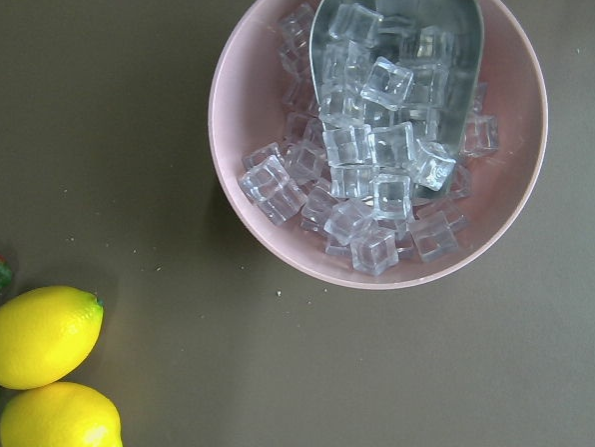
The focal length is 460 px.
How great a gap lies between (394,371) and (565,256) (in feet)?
0.538

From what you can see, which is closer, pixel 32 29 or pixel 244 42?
pixel 244 42

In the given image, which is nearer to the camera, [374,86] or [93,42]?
[374,86]

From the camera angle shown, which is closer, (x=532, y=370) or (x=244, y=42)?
(x=244, y=42)

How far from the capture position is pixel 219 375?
0.373 metres

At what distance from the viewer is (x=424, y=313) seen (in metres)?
0.369

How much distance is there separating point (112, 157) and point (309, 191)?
0.551 ft

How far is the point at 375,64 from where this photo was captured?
27.1 centimetres

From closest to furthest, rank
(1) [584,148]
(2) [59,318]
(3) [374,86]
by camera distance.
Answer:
(3) [374,86], (2) [59,318], (1) [584,148]

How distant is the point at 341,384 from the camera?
371 mm

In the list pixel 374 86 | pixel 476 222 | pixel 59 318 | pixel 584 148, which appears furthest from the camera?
pixel 584 148

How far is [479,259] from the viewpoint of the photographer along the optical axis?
14.48 inches

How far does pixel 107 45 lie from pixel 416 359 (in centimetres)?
35.2

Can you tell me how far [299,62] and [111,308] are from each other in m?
0.241

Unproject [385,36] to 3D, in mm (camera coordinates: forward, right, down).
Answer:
(280, 54, -114)

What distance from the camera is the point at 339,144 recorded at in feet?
0.926

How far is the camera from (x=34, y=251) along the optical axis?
372mm

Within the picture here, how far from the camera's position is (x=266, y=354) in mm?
372

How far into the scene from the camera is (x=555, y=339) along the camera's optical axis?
0.368 meters

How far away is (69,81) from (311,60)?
0.697 ft

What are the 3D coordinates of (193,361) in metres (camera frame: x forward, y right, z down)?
(0.373, -0.084, 0.111)

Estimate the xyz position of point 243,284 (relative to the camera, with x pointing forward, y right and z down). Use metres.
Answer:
(0.371, -0.044, 0.049)
